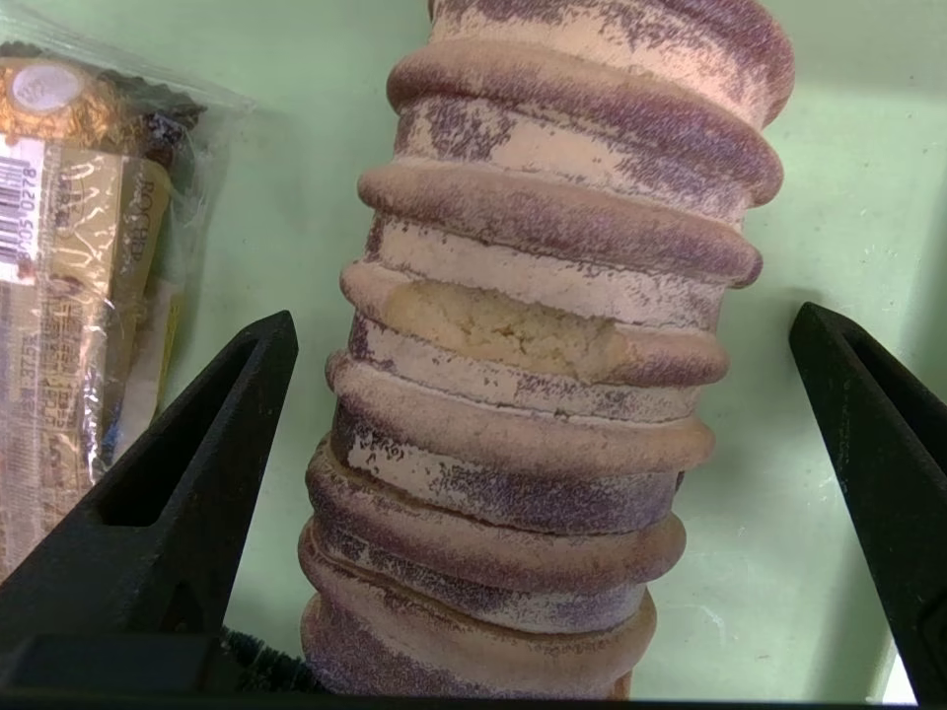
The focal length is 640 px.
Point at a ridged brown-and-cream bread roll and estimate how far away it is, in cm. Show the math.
Location: (540, 394)
Opposite edges: (354, 311), (721, 377)
Apparent size = √((721 - 354)² + (377 - 311)²) = 373 px
True size ≈ 6.0 cm
Depth = focal length × true size / apparent size = 640 × 6.0 / 373 = 10.3 cm
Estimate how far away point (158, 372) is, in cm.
13.1
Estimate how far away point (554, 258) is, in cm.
9.1
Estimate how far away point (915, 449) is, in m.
0.09
